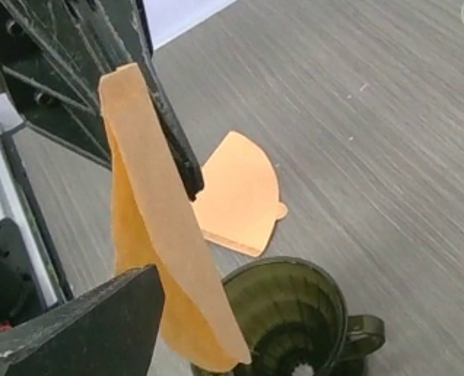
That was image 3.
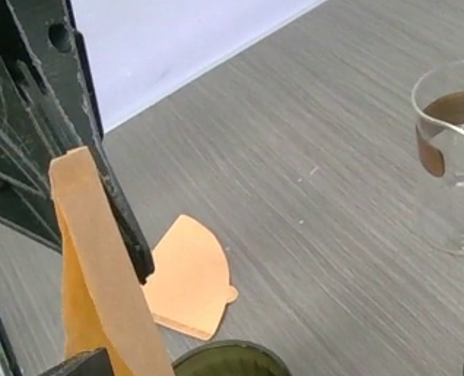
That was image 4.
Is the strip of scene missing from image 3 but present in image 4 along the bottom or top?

Top.

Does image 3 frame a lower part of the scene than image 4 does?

Yes.

